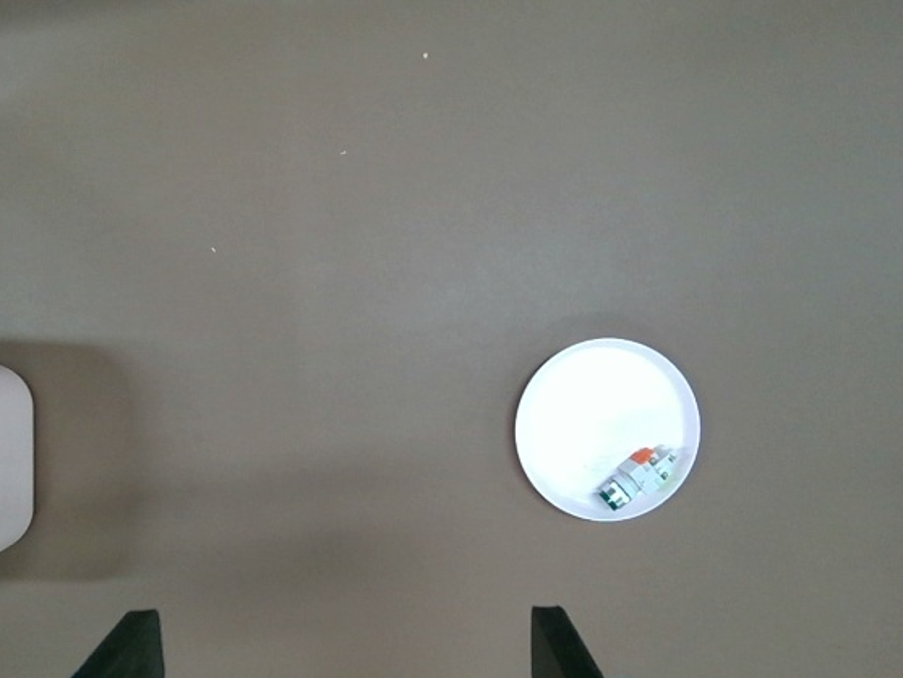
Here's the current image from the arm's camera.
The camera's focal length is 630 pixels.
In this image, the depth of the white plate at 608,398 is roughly 63.8 cm.
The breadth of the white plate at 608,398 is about 18.3 cm.
